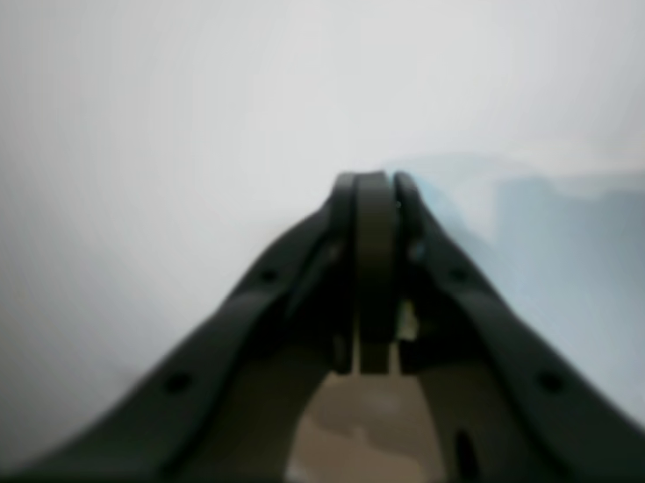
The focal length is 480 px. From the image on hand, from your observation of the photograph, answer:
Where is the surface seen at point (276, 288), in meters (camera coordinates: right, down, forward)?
(-0.008, 0.008, 0.084)

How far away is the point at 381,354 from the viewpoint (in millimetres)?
101

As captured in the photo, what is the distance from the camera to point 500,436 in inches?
2.49

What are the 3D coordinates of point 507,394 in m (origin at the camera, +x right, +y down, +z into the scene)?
(0.024, 0.020, 0.061)

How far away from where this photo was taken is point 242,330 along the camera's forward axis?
0.075 metres

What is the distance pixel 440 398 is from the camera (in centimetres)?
9.0

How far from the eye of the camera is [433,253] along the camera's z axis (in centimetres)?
9.0

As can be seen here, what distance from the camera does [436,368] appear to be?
90mm

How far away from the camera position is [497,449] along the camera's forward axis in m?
0.065

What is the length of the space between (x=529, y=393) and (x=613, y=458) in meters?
0.012

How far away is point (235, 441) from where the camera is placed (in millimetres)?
68

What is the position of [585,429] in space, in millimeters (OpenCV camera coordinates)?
(31, 22, 54)

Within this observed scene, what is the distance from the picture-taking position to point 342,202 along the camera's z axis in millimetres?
106
